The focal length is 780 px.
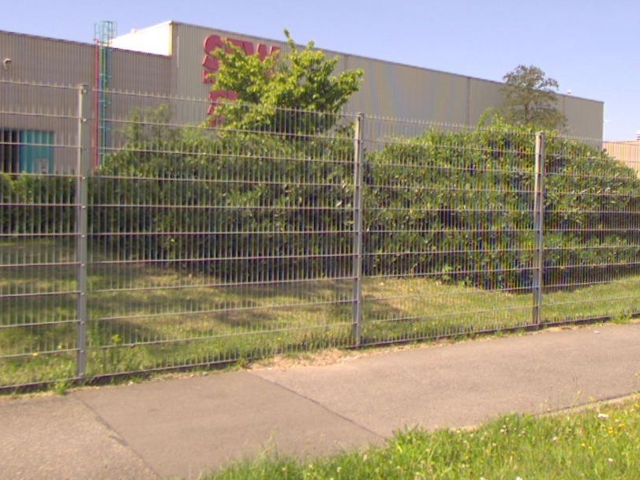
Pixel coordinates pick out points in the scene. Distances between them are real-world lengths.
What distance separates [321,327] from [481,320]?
6.85 ft

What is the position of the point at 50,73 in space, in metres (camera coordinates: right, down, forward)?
(-15.42, -9.19, 44.63)

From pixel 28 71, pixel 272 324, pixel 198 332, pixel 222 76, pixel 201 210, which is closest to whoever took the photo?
pixel 198 332

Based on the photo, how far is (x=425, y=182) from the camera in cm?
1097

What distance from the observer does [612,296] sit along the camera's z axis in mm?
10886

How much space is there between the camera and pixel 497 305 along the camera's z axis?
9.54 metres

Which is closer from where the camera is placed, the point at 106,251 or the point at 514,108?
the point at 106,251

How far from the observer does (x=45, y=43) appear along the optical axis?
1746 inches

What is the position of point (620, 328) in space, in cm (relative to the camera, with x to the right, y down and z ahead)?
(334, 95, 873)

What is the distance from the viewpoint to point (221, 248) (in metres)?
8.69

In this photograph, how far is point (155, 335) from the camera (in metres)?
7.00

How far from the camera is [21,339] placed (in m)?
6.55

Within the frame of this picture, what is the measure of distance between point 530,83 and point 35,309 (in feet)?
216

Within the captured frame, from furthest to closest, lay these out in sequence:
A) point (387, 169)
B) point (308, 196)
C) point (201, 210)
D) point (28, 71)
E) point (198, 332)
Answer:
point (28, 71), point (387, 169), point (308, 196), point (201, 210), point (198, 332)

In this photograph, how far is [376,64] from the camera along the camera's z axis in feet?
203

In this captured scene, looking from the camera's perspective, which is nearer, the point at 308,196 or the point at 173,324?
the point at 173,324

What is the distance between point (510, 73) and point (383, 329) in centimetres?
6701

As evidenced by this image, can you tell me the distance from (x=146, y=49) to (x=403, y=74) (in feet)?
72.7

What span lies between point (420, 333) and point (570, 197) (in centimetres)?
513

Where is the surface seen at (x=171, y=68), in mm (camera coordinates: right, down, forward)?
(-9458, -10557, 49744)

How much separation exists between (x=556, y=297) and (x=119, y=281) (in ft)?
18.7

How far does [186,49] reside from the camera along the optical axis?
50434mm

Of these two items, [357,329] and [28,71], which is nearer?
[357,329]
